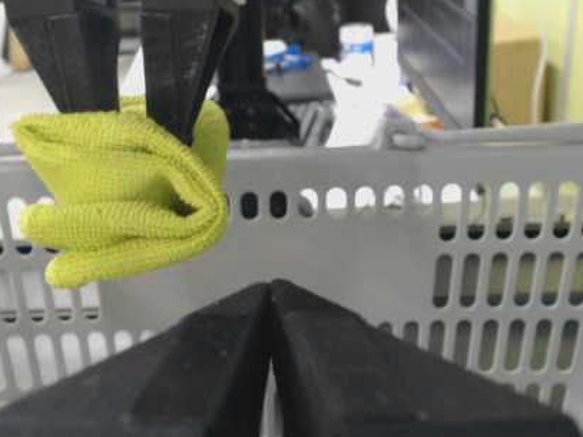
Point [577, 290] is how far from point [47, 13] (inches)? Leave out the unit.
11
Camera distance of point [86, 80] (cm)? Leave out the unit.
34
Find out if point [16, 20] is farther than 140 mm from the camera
yes
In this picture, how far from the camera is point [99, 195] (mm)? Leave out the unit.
306
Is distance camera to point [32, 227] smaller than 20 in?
yes
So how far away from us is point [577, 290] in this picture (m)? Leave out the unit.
0.47
